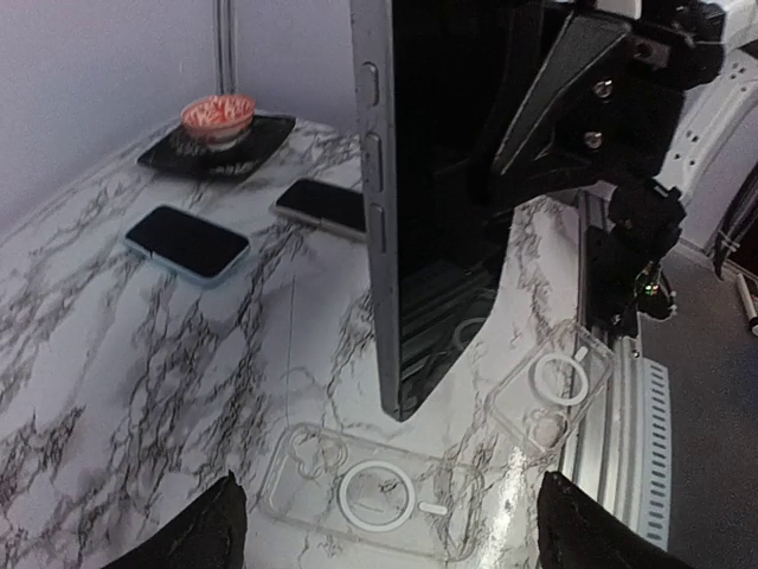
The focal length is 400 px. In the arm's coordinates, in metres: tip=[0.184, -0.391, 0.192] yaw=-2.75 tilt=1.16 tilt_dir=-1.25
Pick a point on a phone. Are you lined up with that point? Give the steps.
Phone: pixel (191, 245)
Spot straight below the gripper: (351, 553)
Offset right in the image ~ -0.186 m
Offset up in the image ~ 0.277 m
Image right, in the arm's axes = (cos(yaw), sin(yaw)) = (cos(-2.75), sin(-2.75)) = (-0.924, -0.382)
Image up, in the arm's axes = (-sin(yaw), cos(yaw)) = (0.382, -0.924)
Move = offset right * image right + offset up * image up = -0.186 * (-0.924, -0.382) + 0.277 * (0.382, -0.924) = (0.278, -0.185) m
New position = tip + move = (0.184, -0.391) + (0.278, -0.185) = (0.462, -0.576) m
Length of the move = sqrt(0.278**2 + (-0.185)**2) = 0.334 m
Lined up (within 0.02 m)? 0.334 >= 0.02, so no
